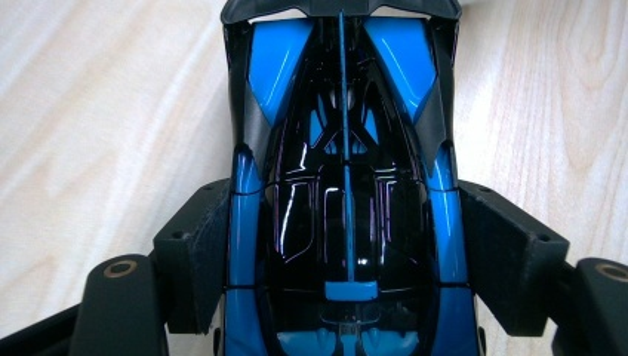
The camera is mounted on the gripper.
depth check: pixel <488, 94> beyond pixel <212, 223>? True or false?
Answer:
True
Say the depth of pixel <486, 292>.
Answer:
74 mm
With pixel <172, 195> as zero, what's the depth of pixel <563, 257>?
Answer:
-56 mm
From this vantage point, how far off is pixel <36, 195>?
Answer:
118 mm
